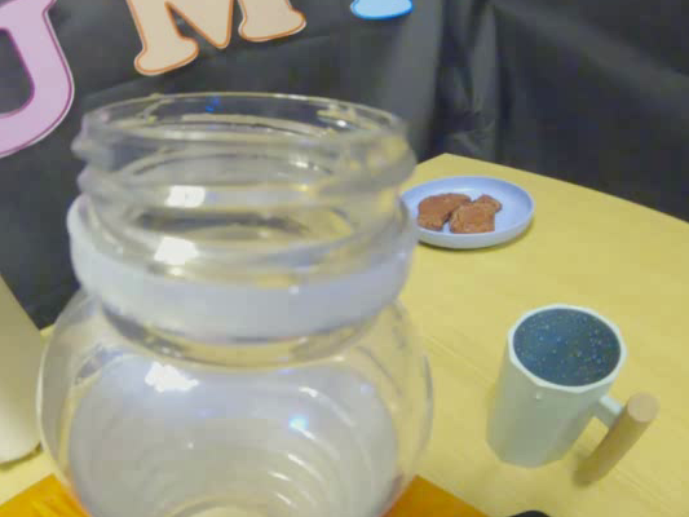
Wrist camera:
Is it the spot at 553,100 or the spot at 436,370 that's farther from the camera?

The spot at 553,100

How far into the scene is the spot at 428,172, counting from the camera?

0.796 m

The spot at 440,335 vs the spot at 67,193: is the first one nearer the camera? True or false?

True

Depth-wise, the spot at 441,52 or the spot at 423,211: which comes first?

The spot at 423,211

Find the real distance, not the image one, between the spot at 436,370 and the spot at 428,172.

0.538 m

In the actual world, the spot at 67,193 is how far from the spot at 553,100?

1.167 m

